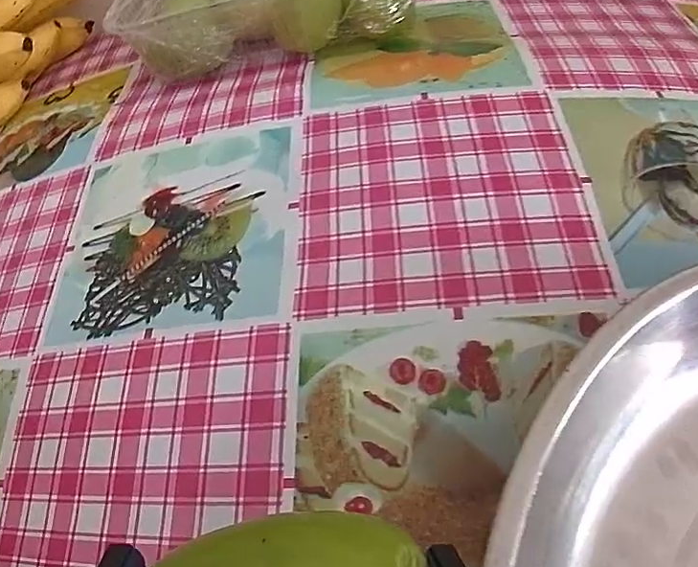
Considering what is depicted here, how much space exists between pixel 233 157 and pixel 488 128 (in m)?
0.121

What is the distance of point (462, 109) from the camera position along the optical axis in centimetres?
27.0

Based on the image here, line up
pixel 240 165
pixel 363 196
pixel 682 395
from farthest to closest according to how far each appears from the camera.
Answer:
1. pixel 240 165
2. pixel 363 196
3. pixel 682 395

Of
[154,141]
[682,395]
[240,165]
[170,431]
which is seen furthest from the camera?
[154,141]

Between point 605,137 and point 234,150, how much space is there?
0.176 metres

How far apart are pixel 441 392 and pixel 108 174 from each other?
213 millimetres

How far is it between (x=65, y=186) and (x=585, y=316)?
269 millimetres

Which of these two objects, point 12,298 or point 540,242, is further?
point 12,298

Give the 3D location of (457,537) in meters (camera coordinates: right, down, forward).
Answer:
(0.034, 0.074, 0.160)

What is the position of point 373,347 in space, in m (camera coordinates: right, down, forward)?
(0.009, 0.022, 0.203)

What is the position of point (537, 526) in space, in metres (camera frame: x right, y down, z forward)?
(0.050, 0.059, 0.135)

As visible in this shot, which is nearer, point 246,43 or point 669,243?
point 669,243

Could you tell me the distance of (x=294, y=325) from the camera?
0.215m

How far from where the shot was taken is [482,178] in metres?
0.243

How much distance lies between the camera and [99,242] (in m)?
0.268

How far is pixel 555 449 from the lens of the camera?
0.141m

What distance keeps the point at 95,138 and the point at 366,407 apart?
9.43 inches

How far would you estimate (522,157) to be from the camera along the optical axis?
0.247 m

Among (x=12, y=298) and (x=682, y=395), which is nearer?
(x=682, y=395)

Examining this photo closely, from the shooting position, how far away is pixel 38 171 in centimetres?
31.7

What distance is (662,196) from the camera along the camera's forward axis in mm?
224

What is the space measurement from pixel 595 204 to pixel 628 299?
4.7cm

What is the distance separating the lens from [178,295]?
236 millimetres
